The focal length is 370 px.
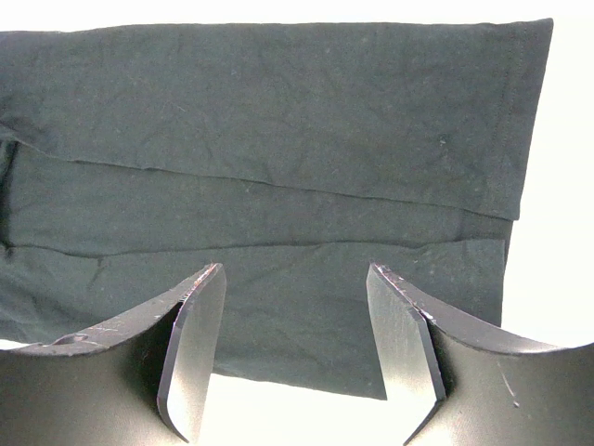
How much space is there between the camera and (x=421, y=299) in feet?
0.329

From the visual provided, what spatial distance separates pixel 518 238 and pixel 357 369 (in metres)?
0.143

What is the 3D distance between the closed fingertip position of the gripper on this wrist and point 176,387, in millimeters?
67

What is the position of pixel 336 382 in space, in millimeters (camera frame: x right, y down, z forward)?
(32, 120, 273)

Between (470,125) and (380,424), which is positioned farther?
(380,424)

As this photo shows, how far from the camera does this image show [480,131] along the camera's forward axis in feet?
0.780

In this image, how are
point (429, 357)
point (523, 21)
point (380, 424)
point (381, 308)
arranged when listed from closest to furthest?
point (429, 357) < point (381, 308) < point (523, 21) < point (380, 424)

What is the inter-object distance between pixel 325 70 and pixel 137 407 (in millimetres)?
241

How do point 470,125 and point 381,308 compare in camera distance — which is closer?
point 381,308

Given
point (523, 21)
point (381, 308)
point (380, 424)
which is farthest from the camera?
point (380, 424)

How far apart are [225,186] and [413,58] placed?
0.161 meters

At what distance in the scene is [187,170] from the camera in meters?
0.286

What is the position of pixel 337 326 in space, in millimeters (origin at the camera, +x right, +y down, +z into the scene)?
(32, 77, 269)

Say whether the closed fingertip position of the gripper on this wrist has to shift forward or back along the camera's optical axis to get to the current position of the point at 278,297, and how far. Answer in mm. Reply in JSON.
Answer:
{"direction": "forward", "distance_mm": 129}

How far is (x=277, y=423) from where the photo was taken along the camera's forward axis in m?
0.287

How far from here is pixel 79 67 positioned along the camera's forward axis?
301 mm

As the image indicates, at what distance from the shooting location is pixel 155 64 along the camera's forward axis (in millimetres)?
285

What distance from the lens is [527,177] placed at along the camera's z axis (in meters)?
0.234

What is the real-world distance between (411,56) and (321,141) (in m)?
0.082

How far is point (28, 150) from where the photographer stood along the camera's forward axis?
31.9 centimetres

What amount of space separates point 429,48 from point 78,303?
34.6 cm

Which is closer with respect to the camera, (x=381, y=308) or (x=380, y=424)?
(x=381, y=308)

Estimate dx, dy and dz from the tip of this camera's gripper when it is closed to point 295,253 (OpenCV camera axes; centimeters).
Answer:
(0.1, 0.3, 12.3)

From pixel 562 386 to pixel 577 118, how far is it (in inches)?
9.69

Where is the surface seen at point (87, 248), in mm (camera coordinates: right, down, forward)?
(-178, 23, 313)

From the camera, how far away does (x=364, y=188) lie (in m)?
0.257

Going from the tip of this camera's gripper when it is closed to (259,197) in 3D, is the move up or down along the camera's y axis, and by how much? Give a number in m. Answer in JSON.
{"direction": "up", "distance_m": 0.039}
